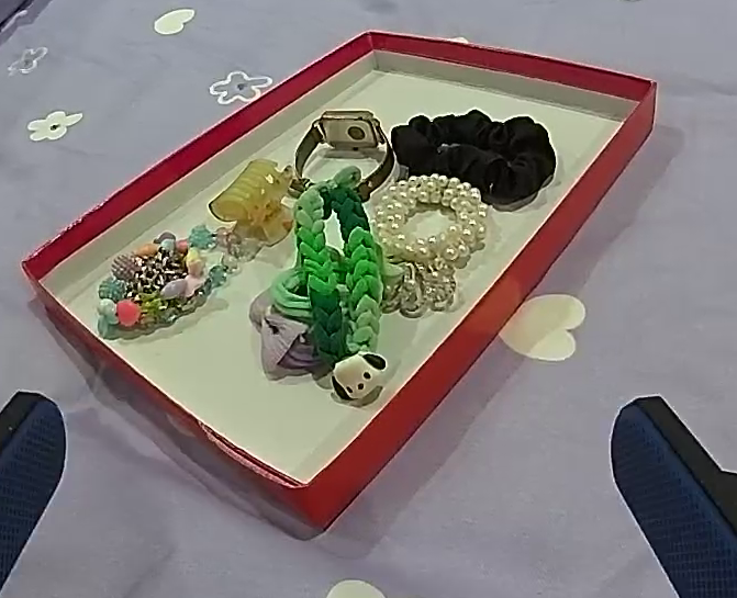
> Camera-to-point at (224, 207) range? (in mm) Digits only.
325
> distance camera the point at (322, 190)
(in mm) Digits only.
283
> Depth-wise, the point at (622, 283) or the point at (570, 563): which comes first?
point at (570, 563)
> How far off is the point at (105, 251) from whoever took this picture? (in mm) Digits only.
347
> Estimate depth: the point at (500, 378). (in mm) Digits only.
249
